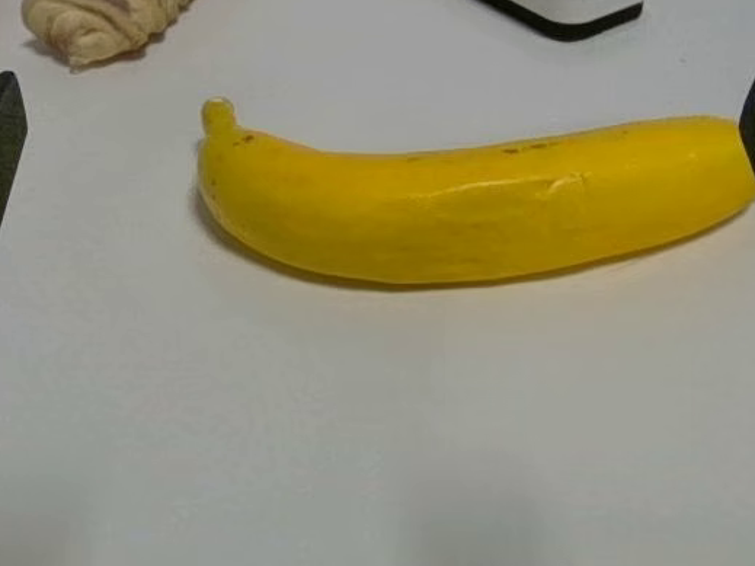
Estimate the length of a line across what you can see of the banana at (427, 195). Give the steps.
Real span: about 17.3 cm
Opposite edges: (199, 188), (743, 207)
Span in the image = sqrt((743 - 199)^2 + (207 - 188)^2) = 544 px
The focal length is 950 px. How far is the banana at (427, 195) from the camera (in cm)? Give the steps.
Distance from the camera = focal length * real span / span in the image = 950 * 17.3 / 544 = 30.2 cm
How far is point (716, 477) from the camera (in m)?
0.23
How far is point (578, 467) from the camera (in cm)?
23.8
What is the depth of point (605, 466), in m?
0.24
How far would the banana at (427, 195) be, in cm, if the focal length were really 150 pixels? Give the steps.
Distance from the camera = focal length * real span / span in the image = 150 * 17.3 / 544 = 4.8 cm
